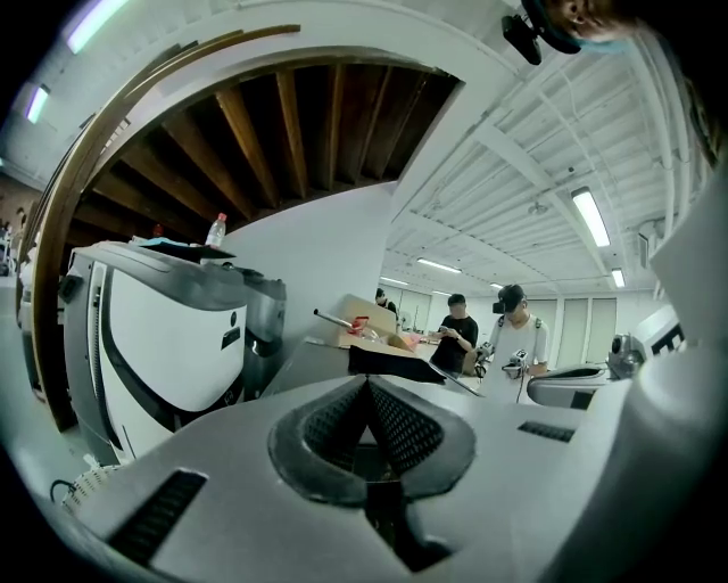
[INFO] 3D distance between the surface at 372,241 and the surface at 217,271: 4.9 ft.
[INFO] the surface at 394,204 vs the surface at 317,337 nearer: The surface at 317,337.
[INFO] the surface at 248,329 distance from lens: 3.0 ft.
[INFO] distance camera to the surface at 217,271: 1.4 ft.
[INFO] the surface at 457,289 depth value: 17.0 ft.
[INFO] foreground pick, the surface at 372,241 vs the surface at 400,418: The surface at 400,418.
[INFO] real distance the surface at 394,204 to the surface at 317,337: 5.8 ft.
